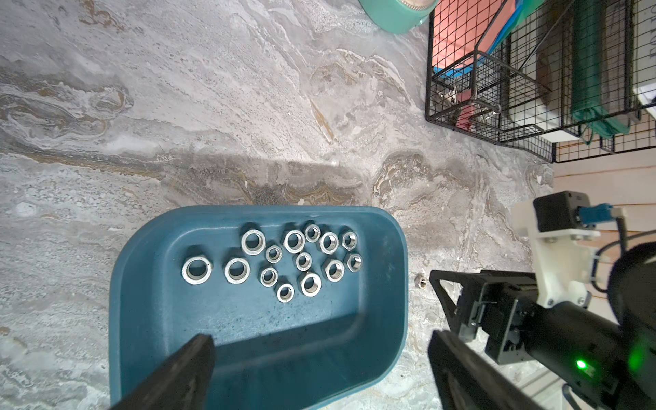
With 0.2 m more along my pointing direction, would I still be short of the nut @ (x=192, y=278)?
No
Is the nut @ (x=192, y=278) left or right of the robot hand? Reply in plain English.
Aligning the TCP with the nut @ (x=192, y=278) requires a shift to the left.
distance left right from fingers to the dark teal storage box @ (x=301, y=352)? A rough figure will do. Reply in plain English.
Laterally, the dark teal storage box lies away from the gripper tips by 0.02 m to the left.
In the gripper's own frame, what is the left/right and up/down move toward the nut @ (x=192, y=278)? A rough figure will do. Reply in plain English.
To line the gripper up with the nut @ (x=192, y=278) in its own frame, it should move 0.12 m to the left and 0.06 m down.
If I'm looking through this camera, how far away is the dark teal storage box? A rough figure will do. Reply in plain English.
Relative to the camera, the dark teal storage box sits at a depth of 0.25 m.
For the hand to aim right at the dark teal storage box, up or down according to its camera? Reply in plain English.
To point right at the dark teal storage box, the image-frame shift for the gripper is down.
